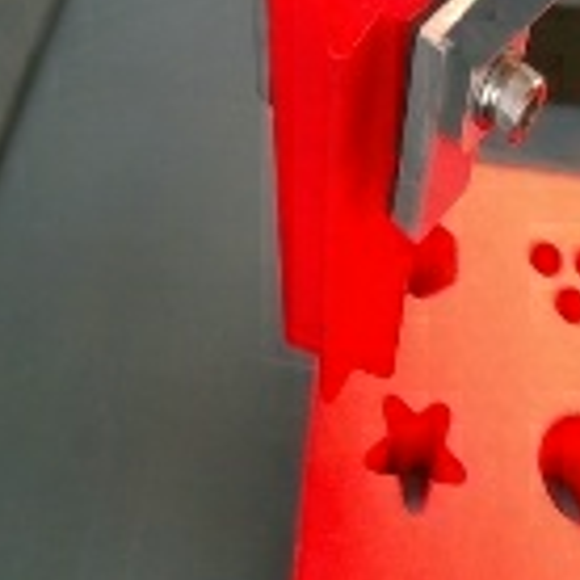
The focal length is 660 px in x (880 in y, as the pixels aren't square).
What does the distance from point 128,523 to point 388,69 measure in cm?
22.8

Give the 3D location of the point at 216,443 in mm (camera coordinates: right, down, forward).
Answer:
(-35, 54, 315)

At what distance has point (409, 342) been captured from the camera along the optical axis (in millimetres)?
279

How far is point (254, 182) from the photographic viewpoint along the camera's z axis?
38.0 centimetres

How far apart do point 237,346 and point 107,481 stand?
3.07 inches

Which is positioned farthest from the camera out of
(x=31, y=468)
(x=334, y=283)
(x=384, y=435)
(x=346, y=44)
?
(x=31, y=468)

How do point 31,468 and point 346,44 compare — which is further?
point 31,468

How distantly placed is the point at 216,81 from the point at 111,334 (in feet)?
0.471

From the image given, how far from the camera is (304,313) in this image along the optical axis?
0.563 ft

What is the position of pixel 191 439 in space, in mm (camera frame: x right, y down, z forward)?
(-47, 53, 317)

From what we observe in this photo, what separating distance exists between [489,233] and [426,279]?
0.041m

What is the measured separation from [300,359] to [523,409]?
0.112 meters

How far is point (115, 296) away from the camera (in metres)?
0.350

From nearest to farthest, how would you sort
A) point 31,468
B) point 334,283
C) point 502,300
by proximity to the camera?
point 334,283
point 502,300
point 31,468

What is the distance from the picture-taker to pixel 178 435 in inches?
12.52

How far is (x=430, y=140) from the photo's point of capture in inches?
4.70

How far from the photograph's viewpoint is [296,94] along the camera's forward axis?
131 millimetres

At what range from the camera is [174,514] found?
30.2 cm

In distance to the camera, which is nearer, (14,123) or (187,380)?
(187,380)

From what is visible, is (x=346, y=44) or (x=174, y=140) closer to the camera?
(x=346, y=44)

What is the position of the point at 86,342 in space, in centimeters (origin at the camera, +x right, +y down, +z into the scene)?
(-10.4, 2.0, 34.0)

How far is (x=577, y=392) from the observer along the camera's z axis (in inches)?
10.50

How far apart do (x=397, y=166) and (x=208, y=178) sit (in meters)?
0.254
